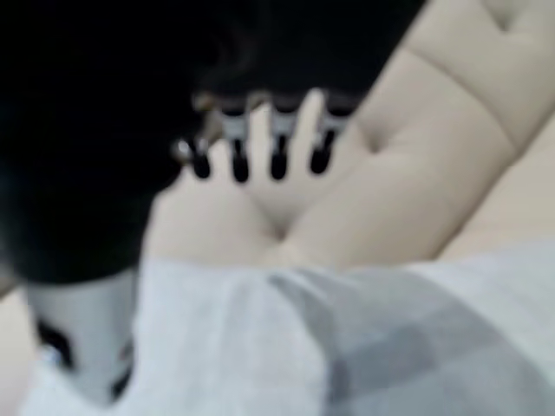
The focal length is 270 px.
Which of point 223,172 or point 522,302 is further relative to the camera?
point 223,172

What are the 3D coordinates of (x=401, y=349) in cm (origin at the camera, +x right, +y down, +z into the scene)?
(8.2, 7.7, 16.5)

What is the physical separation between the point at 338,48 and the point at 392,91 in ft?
1.403

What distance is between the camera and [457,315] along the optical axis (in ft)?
0.588

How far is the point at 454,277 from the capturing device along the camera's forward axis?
0.204 m

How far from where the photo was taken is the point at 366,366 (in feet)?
0.521

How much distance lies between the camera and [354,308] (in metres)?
0.182

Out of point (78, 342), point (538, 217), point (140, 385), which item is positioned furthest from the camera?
point (538, 217)

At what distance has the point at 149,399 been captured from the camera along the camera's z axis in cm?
15.3

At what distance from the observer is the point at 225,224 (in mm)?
362

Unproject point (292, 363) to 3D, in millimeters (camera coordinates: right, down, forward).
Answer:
(16, 81, 157)

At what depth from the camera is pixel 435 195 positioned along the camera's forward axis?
1.218 ft

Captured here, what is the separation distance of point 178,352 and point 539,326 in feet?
0.756

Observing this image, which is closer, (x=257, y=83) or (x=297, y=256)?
(x=257, y=83)

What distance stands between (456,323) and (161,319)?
0.627 feet

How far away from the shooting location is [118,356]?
74 millimetres

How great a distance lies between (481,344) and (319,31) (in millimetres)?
200

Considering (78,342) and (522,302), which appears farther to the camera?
(522,302)

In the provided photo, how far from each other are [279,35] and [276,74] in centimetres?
1.1

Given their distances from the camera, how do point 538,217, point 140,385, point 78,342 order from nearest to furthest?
1. point 78,342
2. point 140,385
3. point 538,217

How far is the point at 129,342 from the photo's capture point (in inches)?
3.00

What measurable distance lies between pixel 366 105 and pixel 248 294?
1.187 ft

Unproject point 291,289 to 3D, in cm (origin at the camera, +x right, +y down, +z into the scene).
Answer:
(1.9, 4.7, 18.7)
